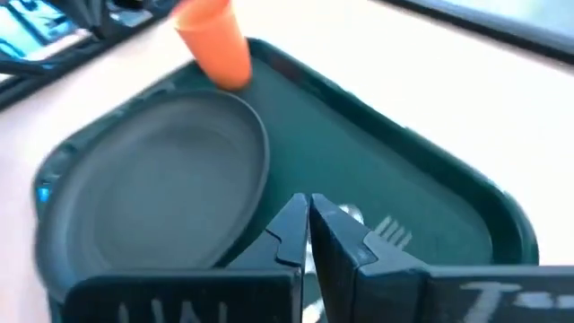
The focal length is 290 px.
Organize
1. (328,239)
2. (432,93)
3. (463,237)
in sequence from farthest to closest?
(432,93)
(463,237)
(328,239)

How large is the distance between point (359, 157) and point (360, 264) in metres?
0.269

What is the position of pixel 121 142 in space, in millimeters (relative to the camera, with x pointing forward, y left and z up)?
(398, 225, 28)

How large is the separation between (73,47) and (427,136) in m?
0.686

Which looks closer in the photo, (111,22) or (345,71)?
(345,71)

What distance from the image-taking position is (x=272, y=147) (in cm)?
34.8

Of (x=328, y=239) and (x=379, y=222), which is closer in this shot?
(x=328, y=239)

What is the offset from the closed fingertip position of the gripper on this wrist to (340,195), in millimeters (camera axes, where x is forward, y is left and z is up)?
(189, -46, -15)

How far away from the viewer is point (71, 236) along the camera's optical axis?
12.69 inches

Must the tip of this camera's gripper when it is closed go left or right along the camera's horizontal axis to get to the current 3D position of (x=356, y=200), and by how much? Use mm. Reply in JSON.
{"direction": "right", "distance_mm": 61}

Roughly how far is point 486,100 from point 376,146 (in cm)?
12.8

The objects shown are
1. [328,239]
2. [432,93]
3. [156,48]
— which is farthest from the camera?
[156,48]

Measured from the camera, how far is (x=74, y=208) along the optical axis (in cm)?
34.6

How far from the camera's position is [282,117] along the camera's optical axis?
36.9 centimetres

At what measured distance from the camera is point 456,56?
35.5 centimetres

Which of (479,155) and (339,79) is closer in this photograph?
(479,155)

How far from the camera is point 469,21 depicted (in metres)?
0.373

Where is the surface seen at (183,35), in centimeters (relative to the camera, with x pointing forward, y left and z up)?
(36.6, 12.8, 16.1)

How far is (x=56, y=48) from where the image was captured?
2.026ft

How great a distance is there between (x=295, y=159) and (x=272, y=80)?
142 mm

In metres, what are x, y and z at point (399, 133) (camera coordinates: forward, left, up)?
(0.303, -0.119, 0.031)

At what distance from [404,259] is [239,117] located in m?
0.327

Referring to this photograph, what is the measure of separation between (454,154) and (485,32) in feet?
0.635

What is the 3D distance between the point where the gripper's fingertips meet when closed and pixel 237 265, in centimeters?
5.4

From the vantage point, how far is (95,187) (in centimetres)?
36.2

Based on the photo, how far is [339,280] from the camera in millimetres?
69

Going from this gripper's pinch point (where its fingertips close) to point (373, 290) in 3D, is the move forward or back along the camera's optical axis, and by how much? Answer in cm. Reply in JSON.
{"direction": "back", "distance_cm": 5.9}
